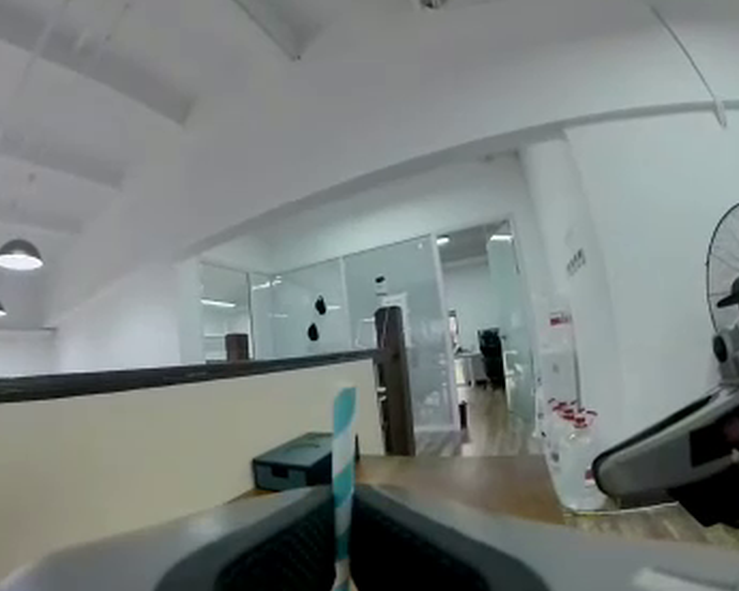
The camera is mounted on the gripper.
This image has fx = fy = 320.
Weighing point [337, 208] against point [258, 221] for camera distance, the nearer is point [258, 221].
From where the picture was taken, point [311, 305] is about 449 centimetres away.
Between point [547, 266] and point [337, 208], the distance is 272 centimetres.
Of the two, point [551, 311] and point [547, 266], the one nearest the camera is point [551, 311].
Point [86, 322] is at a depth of 363 centimetres.
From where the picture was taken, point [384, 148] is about 204 centimetres away.
